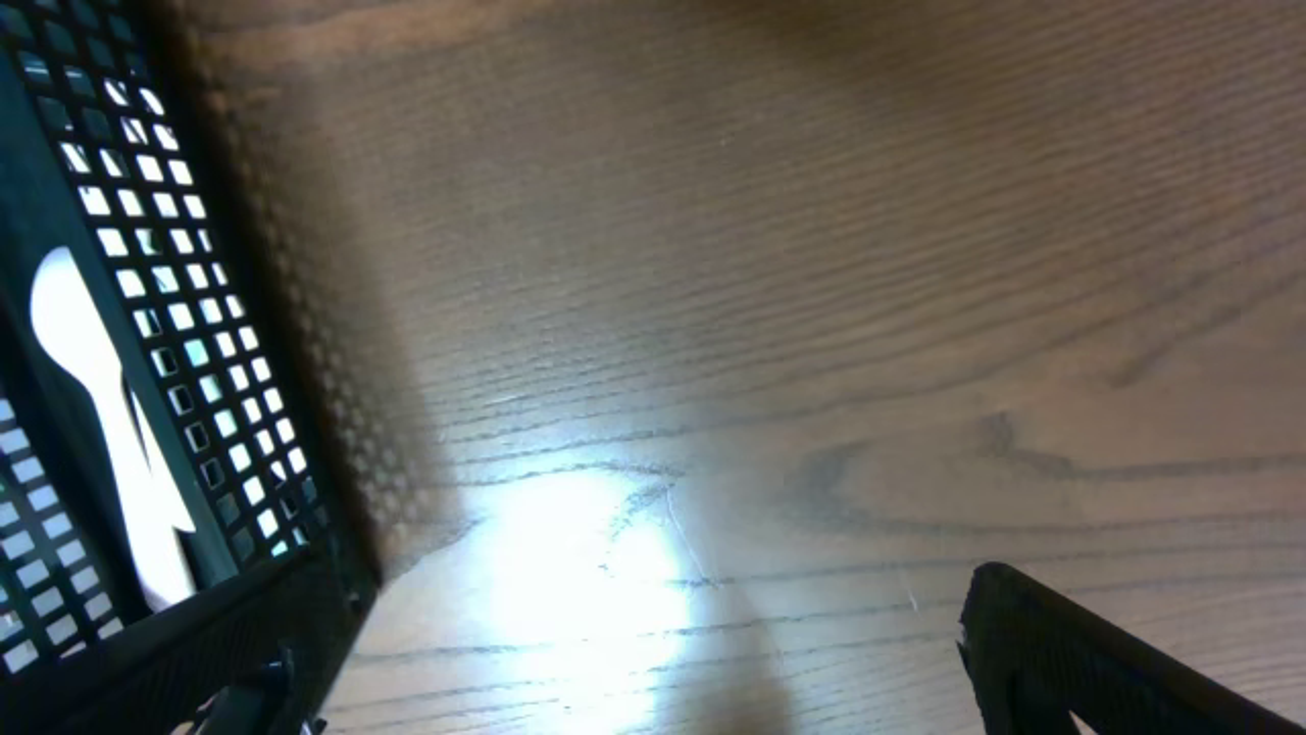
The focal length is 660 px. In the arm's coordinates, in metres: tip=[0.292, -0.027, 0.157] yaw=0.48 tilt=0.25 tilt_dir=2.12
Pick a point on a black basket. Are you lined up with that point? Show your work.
Black basket: pixel (111, 190)
Spot straight below the gripper: (657, 376)
Error right in the image ≈ -0.160 m
Error up in the image ≈ 0.067 m
Image right, in the arm's axes = (cos(yaw), sin(yaw)) = (cos(0.48), sin(0.48)) = (0.887, 0.462)
Image up, in the arm's axes = (-sin(yaw), cos(yaw)) = (-0.462, 0.887)
Move = error right × image right + error up × image up = -0.160 × (0.887, 0.462) + 0.067 × (-0.462, 0.887) = (-0.173, -0.014) m
New position = tip + move = (0.292, -0.027) + (-0.173, -0.014) = (0.119, -0.041) m
Length of the move = √((-0.173)² + (-0.014)²) = 0.174 m
Lined up (within 0.02 m)? 0.174 ≥ 0.02, so no
